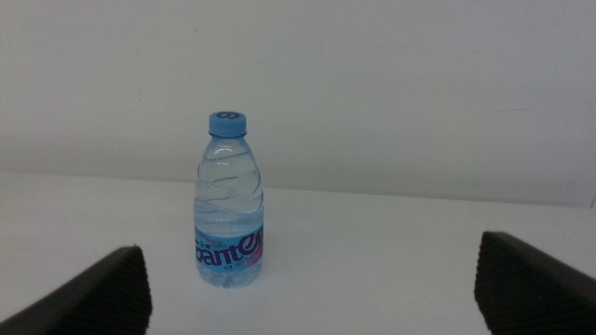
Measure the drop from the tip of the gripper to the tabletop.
20.4 cm
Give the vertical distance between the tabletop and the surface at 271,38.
19.6 cm
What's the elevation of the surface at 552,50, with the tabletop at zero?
21.4 cm
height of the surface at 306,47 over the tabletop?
18.8 cm
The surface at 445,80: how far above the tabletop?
16.1 cm
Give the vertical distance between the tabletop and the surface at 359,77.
15.4 cm
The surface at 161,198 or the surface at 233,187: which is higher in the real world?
The surface at 233,187
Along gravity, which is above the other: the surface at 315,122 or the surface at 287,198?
The surface at 315,122
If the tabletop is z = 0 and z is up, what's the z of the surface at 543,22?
24.8 cm
